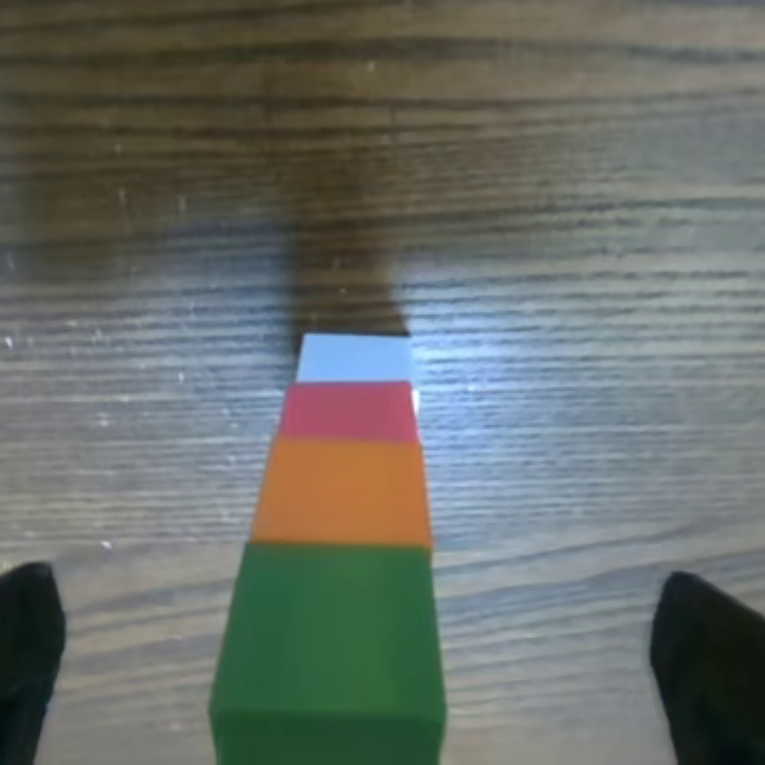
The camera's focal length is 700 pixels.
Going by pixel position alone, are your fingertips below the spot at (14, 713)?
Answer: no
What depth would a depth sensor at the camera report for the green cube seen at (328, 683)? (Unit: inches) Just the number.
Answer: 3.0
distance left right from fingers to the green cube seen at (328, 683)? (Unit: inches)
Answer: left: 0.1
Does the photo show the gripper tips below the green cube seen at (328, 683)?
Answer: no
